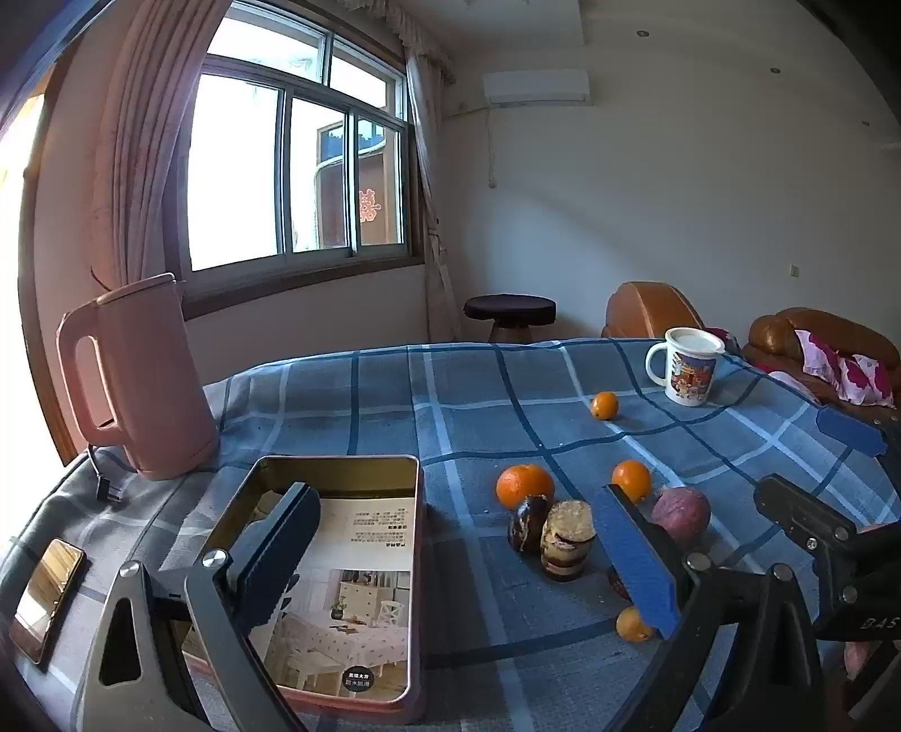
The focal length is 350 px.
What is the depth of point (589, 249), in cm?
225.4
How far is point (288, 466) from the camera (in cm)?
27.8
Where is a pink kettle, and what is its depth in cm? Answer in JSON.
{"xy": [164, 425], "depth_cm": 29.2}
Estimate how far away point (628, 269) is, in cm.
219.4
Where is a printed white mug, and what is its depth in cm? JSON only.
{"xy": [692, 349], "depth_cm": 41.7}
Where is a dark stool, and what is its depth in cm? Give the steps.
Position in the image: (511, 313)
Edges: (467, 317), (554, 319)
Size in the image = sqrt((554 - 467)^2 + (319 - 317)^2) = 87 px
True size: about 56.8 cm
Depth = focal length * true size / size in the image = 350 * 56.8 / 87 = 228.5 cm
